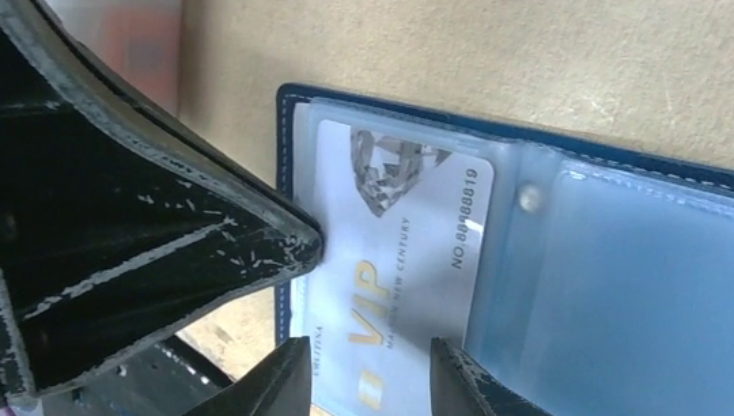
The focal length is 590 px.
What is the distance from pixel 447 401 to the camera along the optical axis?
11.0 centimetres

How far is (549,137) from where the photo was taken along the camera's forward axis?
0.131 m

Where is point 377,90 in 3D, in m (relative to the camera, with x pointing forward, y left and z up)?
(0.157, -0.003, 0.030)

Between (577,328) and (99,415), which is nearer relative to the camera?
(577,328)

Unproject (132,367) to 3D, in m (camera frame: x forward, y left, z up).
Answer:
(0.280, 0.113, -0.077)

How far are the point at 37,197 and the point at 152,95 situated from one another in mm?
92

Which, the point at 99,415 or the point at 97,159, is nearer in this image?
the point at 97,159

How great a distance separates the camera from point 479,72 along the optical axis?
13.9cm

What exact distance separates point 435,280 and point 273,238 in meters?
0.043

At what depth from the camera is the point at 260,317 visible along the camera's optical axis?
0.703 feet

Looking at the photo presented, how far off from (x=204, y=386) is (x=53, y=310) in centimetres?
13.3

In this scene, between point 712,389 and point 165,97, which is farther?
point 165,97

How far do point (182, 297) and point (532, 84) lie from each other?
96mm

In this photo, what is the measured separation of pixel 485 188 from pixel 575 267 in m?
0.027

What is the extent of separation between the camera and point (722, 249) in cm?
11.0

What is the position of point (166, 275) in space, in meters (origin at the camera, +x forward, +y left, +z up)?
(0.140, 0.048, -0.016)

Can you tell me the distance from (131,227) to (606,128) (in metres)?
0.104

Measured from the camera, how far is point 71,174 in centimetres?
11.4

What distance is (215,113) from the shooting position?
0.649 ft

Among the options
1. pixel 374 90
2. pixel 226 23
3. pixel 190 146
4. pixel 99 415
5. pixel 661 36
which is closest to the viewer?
pixel 661 36

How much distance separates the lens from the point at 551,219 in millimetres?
130

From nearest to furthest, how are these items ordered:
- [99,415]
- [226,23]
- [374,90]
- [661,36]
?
[661,36] < [374,90] < [226,23] < [99,415]

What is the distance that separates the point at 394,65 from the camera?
152mm
